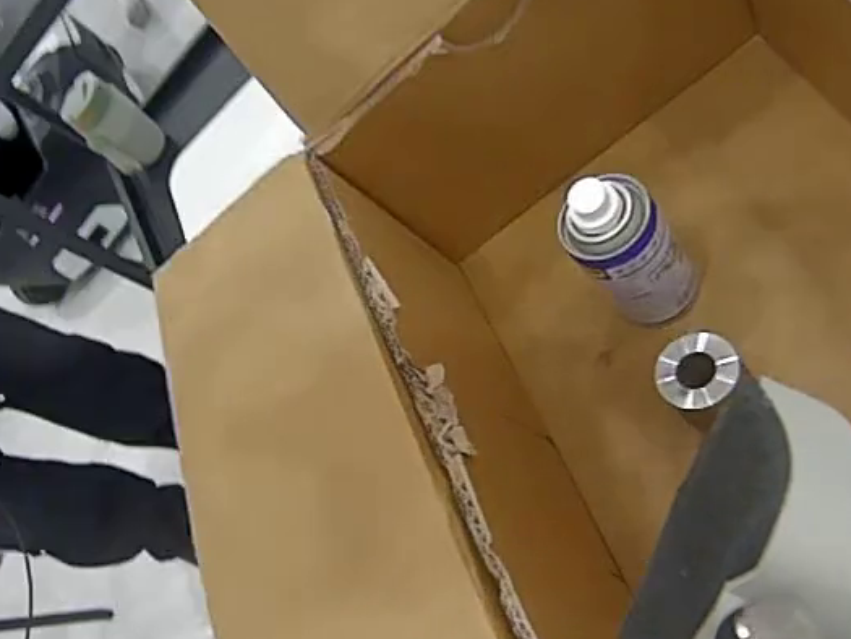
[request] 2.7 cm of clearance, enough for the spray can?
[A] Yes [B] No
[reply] B
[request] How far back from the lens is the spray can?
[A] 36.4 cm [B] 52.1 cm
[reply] A
